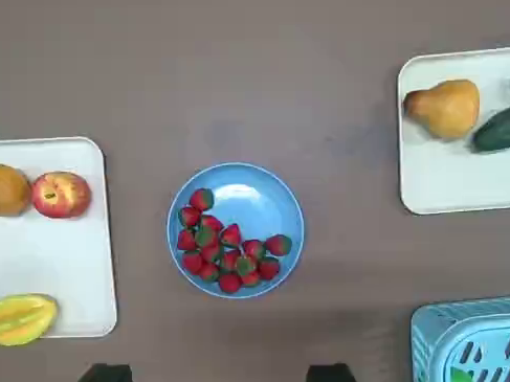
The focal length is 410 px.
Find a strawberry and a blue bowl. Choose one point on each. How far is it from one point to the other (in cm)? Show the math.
Strawberry: pixel (201, 199), depth ≈ 57.7 cm
Blue bowl: pixel (252, 199), depth ≈ 60.0 cm
Gap in the image plane ≈ 7.3 cm
Depth gap = 60.0 - 57.7 = 2.3 cm
Distance = sqrt(gap in the image plane^2 + depth gap^2) = sqrt(7.3^2 + 2.3^2) = 7.7 cm
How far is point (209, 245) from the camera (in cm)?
58.4
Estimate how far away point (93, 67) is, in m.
0.59
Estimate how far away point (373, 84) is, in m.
0.57
